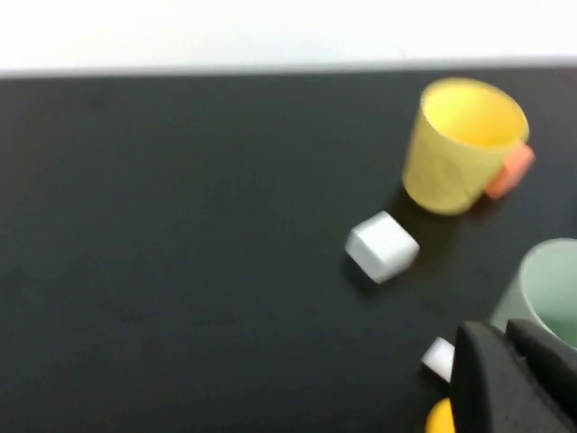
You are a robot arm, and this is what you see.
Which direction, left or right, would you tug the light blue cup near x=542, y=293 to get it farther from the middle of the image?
Right
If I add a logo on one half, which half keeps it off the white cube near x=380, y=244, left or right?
Left
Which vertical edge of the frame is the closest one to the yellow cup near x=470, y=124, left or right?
Right
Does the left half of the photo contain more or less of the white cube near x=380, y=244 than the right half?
Less
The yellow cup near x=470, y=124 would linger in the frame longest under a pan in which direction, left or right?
Right
